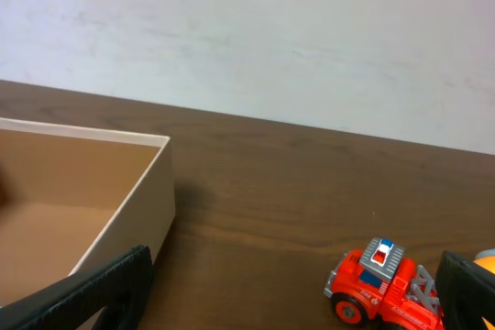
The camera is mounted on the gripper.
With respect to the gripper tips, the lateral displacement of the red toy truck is 2.7 inches right.
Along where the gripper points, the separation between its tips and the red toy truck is 4.0 inches.
